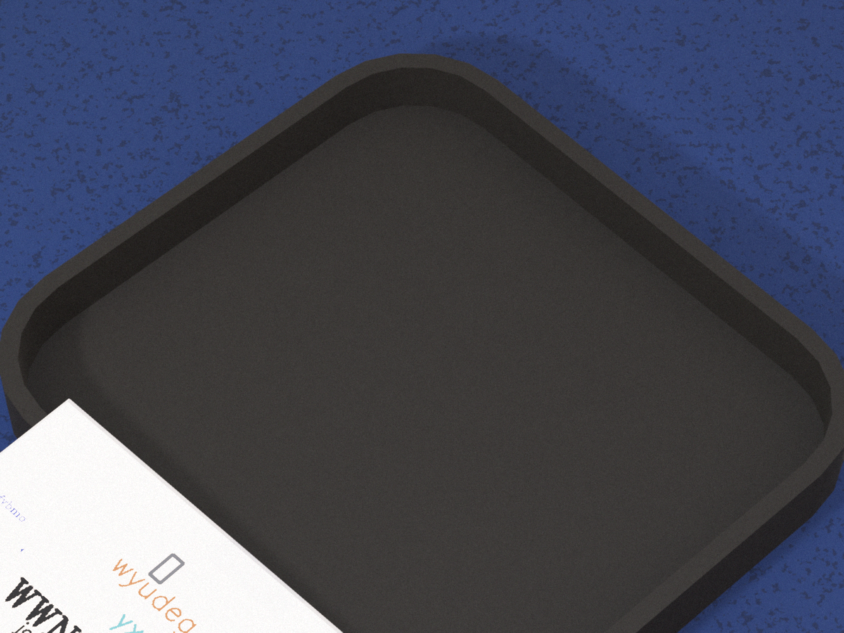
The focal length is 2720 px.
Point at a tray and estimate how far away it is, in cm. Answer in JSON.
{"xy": [443, 368], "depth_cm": 70.1}
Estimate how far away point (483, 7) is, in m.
0.78
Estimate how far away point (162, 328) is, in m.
0.71
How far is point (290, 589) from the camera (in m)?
0.34
